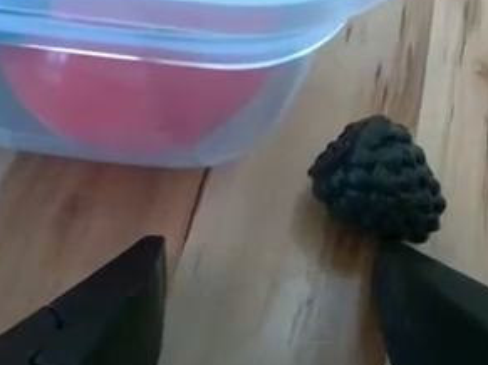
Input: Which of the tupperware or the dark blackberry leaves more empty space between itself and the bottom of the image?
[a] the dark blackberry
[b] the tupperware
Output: b
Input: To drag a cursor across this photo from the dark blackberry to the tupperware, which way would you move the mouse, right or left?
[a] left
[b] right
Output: a
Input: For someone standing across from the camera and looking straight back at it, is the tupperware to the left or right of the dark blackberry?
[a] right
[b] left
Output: a
